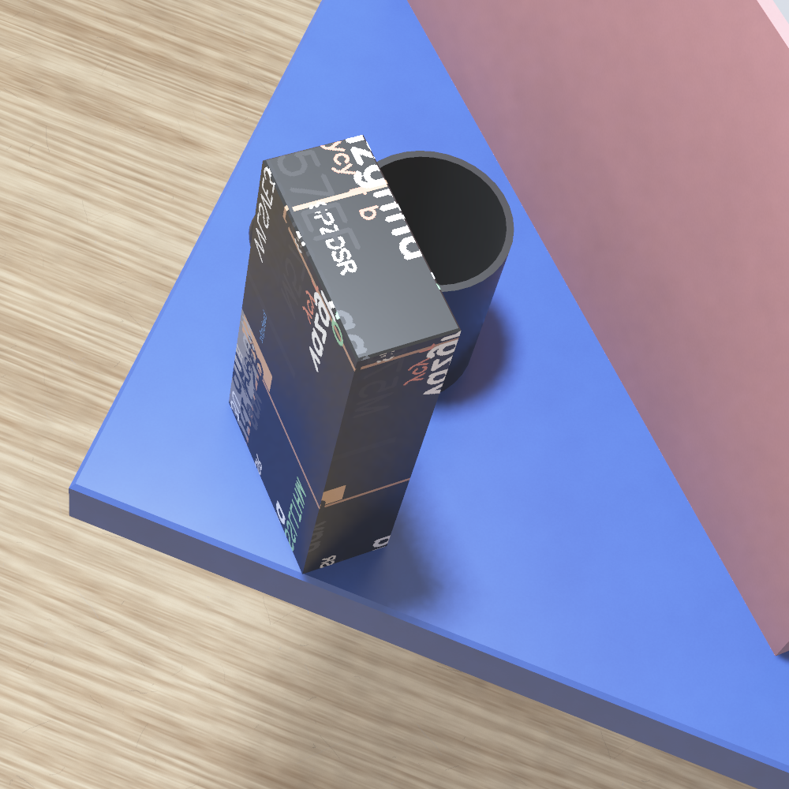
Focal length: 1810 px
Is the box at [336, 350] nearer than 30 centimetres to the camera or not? nope
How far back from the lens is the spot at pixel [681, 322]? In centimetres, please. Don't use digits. seventy-two centimetres
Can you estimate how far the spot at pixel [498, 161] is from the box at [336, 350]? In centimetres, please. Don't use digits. twenty-seven centimetres
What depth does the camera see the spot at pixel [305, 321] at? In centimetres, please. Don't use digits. sixty-one centimetres
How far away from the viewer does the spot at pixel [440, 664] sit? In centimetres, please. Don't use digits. one hundred seventy-two centimetres
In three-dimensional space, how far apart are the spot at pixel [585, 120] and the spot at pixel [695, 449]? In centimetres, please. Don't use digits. fourteen centimetres
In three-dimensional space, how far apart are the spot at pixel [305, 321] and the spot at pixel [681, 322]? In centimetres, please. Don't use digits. eighteen centimetres
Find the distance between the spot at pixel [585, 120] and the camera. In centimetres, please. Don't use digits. seventy-four centimetres
